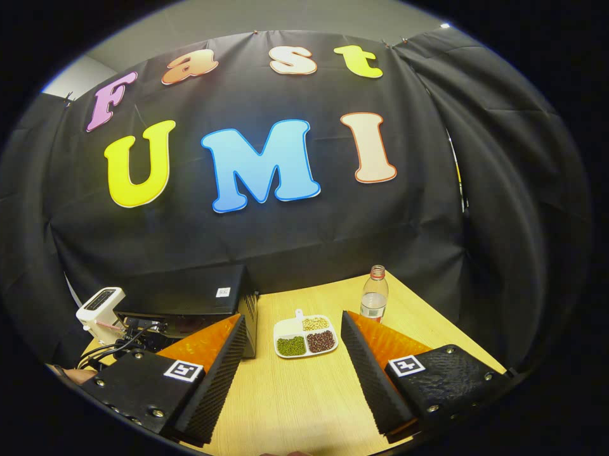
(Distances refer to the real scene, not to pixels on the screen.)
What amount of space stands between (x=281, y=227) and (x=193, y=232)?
27.5 cm

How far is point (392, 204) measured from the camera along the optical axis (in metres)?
0.642

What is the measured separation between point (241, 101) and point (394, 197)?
60.4 centimetres

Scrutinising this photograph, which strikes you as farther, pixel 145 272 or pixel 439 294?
pixel 439 294

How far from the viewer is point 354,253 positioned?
0.670m

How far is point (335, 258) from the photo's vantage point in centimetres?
66.2

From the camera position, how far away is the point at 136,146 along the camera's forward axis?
0.423 metres

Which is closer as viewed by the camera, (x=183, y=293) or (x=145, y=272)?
(x=183, y=293)

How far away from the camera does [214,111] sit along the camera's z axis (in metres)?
0.464

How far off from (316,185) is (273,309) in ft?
1.487

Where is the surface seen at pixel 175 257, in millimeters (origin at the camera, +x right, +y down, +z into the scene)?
(-414, 107, 550)

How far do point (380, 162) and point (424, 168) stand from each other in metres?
0.197

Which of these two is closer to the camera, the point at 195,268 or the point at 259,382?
the point at 259,382

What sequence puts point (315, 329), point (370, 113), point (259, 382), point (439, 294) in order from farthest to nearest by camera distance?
point (439, 294) → point (370, 113) → point (315, 329) → point (259, 382)

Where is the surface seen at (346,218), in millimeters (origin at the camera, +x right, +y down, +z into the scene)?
(133, -33, 628)

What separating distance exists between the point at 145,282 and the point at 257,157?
0.539m

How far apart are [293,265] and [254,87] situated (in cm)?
66.6

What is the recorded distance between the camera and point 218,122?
476mm

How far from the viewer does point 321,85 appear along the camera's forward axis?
0.509 m

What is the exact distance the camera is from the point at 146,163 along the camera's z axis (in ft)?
1.480

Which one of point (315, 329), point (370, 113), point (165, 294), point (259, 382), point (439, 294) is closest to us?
point (259, 382)

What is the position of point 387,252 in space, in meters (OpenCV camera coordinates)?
(0.304, 0.099, 0.692)

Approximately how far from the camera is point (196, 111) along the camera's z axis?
0.450 m
